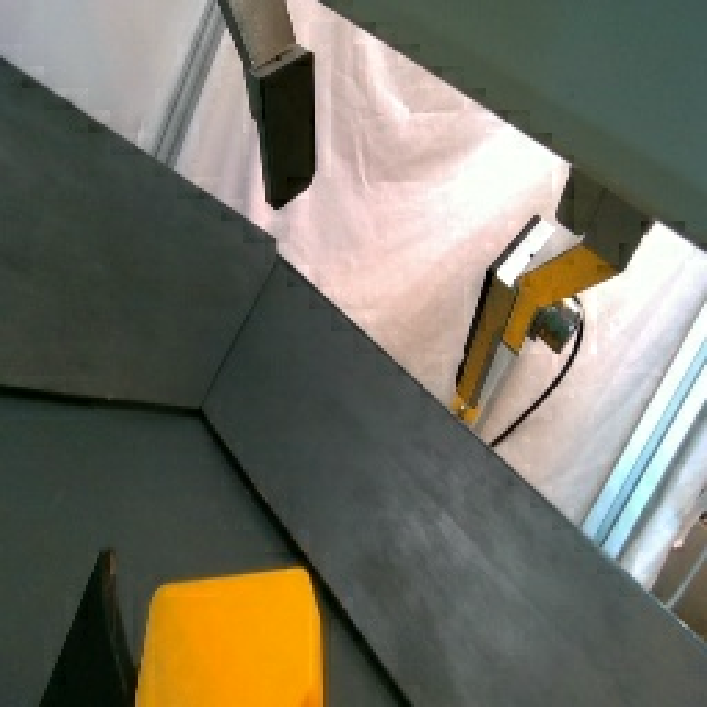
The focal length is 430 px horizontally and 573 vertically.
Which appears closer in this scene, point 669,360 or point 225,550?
point 225,550

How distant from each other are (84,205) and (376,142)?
1.529 ft

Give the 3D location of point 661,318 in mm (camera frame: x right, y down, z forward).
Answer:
(350, -31, 474)

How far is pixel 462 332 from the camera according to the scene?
571mm

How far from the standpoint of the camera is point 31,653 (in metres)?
0.21

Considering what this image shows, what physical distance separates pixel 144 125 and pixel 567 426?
3.131 ft

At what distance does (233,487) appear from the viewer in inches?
16.72

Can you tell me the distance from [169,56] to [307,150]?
3.242ft

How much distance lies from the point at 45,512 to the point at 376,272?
48.5cm

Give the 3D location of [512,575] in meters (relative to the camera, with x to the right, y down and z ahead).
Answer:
(0.148, 0.146, 0.381)

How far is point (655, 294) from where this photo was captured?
480 millimetres

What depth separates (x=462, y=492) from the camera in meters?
0.42

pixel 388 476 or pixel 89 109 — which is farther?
pixel 89 109

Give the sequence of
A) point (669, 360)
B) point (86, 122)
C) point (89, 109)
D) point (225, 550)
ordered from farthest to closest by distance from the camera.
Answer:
point (89, 109), point (669, 360), point (86, 122), point (225, 550)

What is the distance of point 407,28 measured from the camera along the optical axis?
77mm

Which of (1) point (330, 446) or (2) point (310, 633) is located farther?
(1) point (330, 446)

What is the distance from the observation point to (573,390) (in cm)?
50.7

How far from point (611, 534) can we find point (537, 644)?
0.15 m

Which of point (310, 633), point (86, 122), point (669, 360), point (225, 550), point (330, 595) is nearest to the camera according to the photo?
point (310, 633)

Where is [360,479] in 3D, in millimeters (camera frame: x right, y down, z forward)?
(15, 92, 432)

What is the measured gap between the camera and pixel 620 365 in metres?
0.49

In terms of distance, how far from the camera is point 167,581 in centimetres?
29.3

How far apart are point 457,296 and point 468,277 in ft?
0.08
